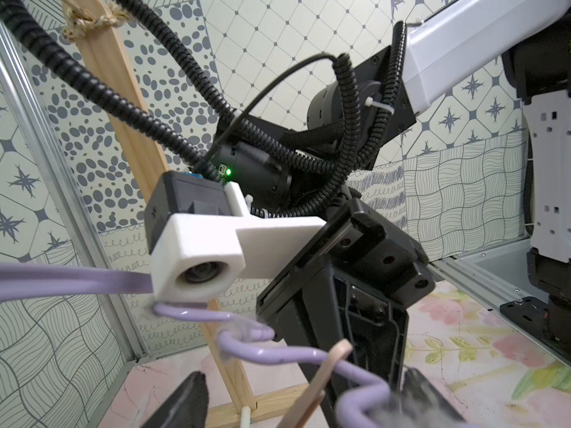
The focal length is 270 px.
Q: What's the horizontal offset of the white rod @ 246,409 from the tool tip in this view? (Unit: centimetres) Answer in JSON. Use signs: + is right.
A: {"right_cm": -8.2}
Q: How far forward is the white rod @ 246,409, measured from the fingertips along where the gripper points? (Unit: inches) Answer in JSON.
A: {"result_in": 7.0}
